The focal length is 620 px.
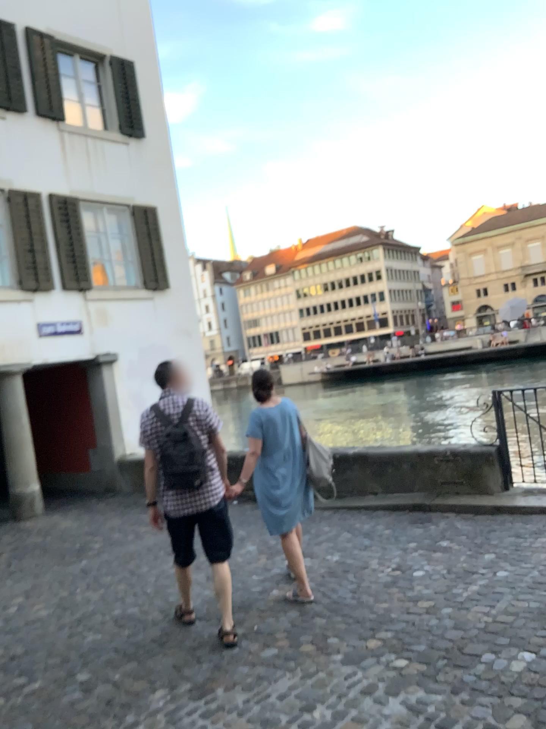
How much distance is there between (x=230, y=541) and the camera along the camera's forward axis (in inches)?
157

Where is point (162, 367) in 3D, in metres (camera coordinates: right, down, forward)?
(-0.68, 0.07, 3.81)

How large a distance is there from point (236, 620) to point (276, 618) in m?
0.26

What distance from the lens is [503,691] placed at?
2703 mm

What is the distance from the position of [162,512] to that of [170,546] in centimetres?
31

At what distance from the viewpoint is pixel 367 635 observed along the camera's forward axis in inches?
136

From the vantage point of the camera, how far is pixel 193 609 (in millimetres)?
4199

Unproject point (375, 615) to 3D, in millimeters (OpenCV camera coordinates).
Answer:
(629, 1565, 3729)

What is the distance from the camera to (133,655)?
142 inches

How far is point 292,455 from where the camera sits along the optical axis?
425 centimetres

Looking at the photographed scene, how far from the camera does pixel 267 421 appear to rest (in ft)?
13.8

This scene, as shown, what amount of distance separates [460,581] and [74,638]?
257 centimetres

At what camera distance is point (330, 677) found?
3027 mm

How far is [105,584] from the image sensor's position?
498 centimetres

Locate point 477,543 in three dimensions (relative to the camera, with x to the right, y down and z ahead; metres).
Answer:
(1.66, 1.50, 4.95)
